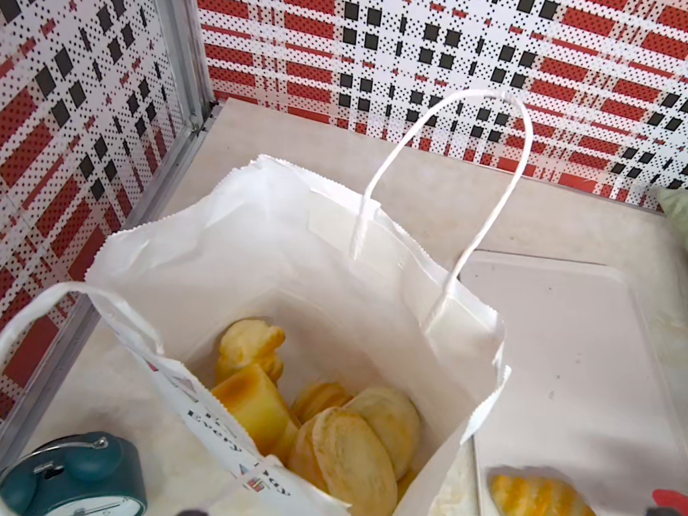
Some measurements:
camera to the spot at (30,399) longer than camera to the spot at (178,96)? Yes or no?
No

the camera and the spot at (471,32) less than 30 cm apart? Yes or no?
No

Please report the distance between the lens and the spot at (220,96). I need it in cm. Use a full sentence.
From where the picture was taken, the spot at (220,96) is about 76.8 cm away.

